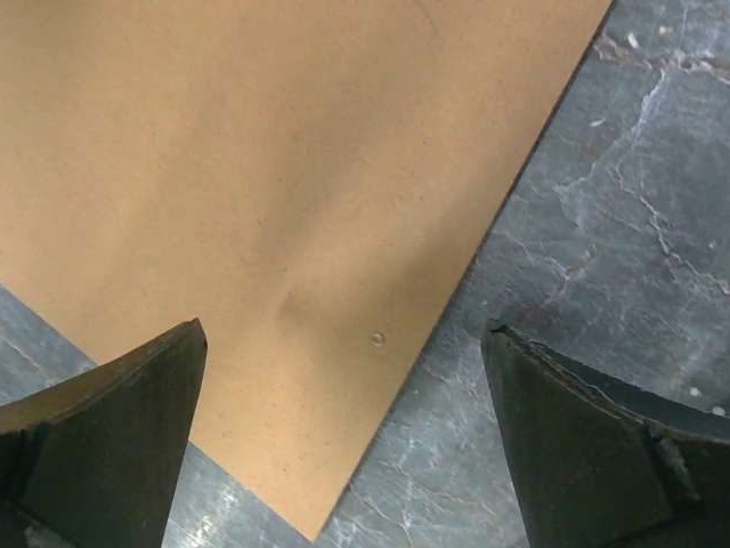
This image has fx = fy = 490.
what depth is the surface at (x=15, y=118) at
about 229 mm
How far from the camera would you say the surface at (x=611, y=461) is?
about 79 mm
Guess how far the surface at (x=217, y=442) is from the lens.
about 207 mm
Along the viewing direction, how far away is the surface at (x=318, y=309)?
about 180 mm
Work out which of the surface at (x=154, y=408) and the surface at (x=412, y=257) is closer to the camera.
the surface at (x=154, y=408)
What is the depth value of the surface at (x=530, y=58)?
about 142 mm
